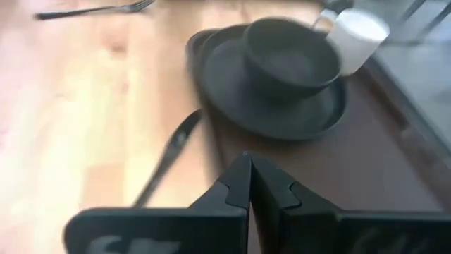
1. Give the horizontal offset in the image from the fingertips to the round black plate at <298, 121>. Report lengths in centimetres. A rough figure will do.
10 to the right
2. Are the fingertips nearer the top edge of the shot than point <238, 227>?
yes
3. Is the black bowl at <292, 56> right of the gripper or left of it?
right
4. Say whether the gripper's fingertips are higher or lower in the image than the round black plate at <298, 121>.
lower
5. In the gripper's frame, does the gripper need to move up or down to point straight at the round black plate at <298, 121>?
down
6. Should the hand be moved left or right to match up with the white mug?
right
